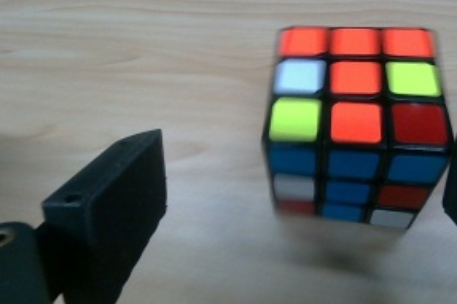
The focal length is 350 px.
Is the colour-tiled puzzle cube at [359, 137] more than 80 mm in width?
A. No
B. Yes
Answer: A.
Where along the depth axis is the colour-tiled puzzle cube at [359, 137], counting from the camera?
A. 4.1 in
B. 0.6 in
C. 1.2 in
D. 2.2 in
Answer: A.
